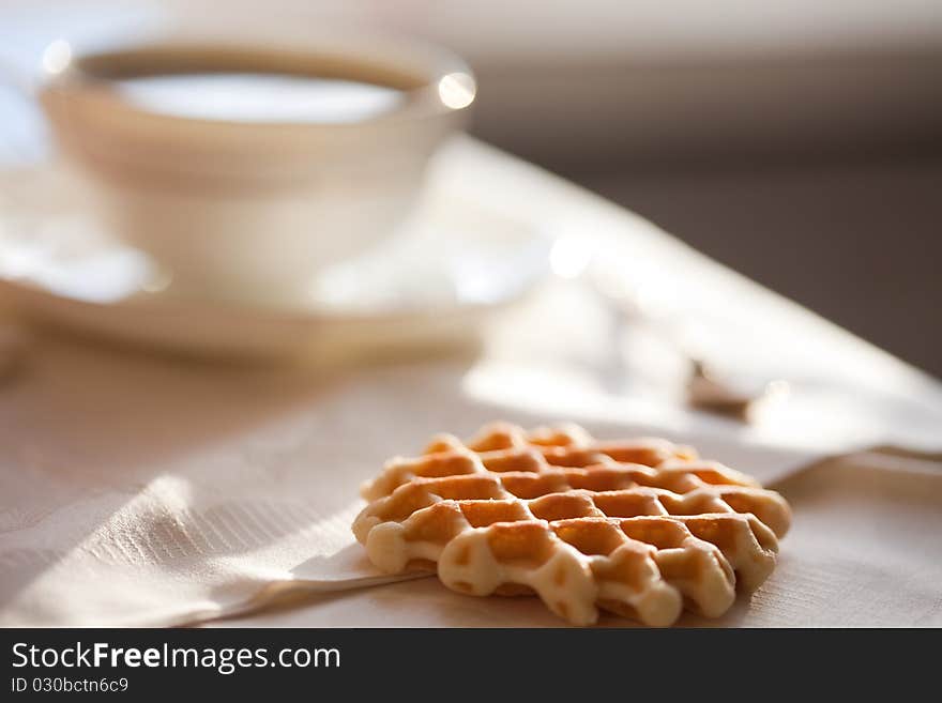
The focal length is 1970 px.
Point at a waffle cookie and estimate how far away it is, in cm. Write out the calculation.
Position in the image: (575, 522)
Endpoints: (366, 506), (777, 541)
Size in pixels = √((777 - 366)² + (541 - 506)²) = 412 px
Actual size ≈ 6.3 cm
Depth = focal length × actual size / size in pixels = 1970 × 6.3 / 412 = 30.1 cm
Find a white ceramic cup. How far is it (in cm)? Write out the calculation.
Position in the image: (255, 168)
Endpoints: (78, 165), (464, 120)
Size in pixels = √((464 - 78)² + (165 - 120)²) = 389 px
Actual size ≈ 7.5 cm
Depth = focal length × actual size / size in pixels = 1970 × 7.5 / 389 = 38.0 cm
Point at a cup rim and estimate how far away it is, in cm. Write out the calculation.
Position in the image: (290, 62)
Endpoints: (43, 75), (473, 75)
Size in pixels = 473 - 43 = 430 px
Actual size ≈ 9.0 cm
Depth = focal length × actual size / size in pixels = 1970 × 9.0 / 430 = 41.2 cm
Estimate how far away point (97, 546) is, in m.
0.303
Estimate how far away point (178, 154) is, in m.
0.370
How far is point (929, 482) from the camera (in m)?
0.335
